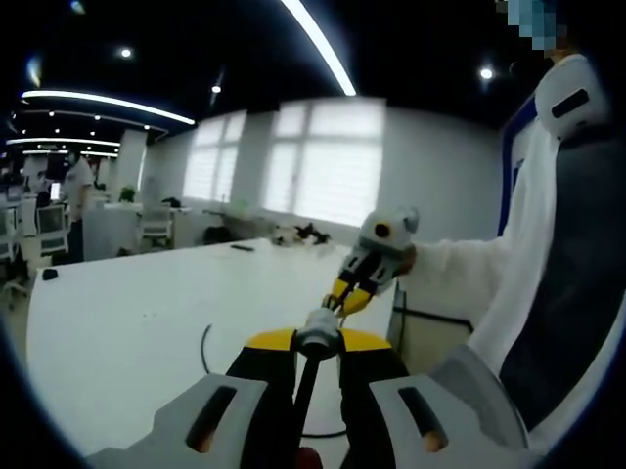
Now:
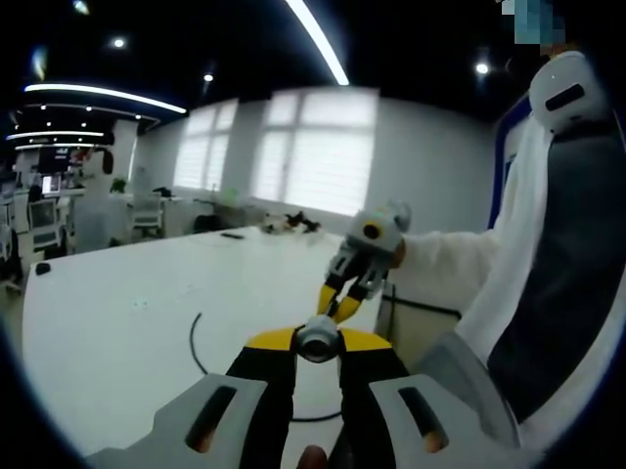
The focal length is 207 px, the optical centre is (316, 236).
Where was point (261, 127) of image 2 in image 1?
[270, 138]
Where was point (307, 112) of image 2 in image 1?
[315, 124]
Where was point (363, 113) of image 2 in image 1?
[371, 124]
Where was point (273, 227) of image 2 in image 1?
[283, 239]
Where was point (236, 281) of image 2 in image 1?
[246, 294]
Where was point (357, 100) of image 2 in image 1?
[364, 110]
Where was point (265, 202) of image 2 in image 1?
[275, 214]
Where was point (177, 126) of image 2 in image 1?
[186, 137]
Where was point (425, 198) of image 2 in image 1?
[435, 208]
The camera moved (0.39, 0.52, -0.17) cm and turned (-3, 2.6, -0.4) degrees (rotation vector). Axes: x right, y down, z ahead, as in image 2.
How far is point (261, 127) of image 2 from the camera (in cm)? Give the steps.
Same point in image 1: (270, 138)
Lens distortion: too large to triangulate
Depth by eye ≈ 270.6 cm
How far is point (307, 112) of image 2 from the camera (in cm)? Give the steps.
Same point in image 1: (315, 124)
Lens distortion: too large to triangulate
Depth by eye ≈ 245.9 cm
